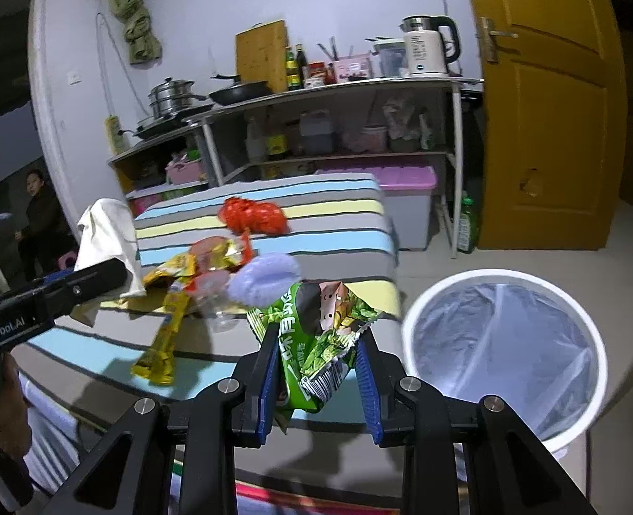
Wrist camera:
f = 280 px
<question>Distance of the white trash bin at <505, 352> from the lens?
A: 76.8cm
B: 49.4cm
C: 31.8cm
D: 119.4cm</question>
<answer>C</answer>
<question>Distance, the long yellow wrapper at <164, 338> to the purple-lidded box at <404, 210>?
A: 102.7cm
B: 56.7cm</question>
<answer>A</answer>
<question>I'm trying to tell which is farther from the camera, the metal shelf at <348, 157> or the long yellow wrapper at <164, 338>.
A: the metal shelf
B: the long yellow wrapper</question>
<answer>A</answer>
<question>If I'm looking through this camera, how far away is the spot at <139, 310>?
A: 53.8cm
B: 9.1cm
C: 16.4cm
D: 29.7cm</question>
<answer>D</answer>
